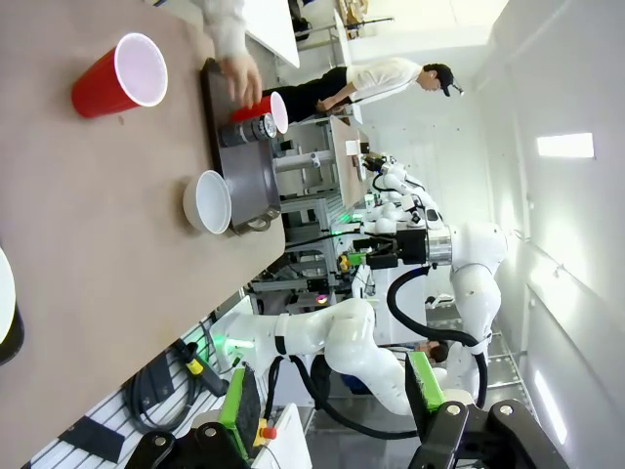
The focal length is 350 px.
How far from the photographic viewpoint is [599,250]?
1935 millimetres

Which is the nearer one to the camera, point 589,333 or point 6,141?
point 6,141

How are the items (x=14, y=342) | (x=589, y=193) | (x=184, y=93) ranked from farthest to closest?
1. (x=589, y=193)
2. (x=184, y=93)
3. (x=14, y=342)

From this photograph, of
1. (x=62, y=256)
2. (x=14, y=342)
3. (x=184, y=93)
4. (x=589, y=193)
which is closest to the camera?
(x=14, y=342)

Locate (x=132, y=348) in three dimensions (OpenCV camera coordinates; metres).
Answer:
(-0.265, 0.163, 0.485)

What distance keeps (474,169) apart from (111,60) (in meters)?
4.51

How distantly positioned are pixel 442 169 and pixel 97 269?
437.4cm

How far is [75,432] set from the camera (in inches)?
15.52

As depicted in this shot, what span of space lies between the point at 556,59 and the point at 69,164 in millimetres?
3266

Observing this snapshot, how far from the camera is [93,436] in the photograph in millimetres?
424

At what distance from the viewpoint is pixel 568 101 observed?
208.7cm

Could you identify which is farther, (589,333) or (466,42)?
(466,42)

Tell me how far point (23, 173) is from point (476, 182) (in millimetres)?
4613

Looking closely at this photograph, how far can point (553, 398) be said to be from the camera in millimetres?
2548

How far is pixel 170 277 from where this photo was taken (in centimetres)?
60.7

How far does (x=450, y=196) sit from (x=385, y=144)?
107.3 centimetres

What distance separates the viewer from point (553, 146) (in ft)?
8.12

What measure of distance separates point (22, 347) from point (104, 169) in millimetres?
287

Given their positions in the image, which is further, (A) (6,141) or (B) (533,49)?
(B) (533,49)

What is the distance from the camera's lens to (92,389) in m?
0.40

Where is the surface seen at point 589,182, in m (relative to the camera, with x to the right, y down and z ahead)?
(2.121, -0.446, 2.004)

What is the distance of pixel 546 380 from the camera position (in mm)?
2739

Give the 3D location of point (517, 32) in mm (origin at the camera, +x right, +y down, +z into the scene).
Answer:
(2112, -2081, 2627)
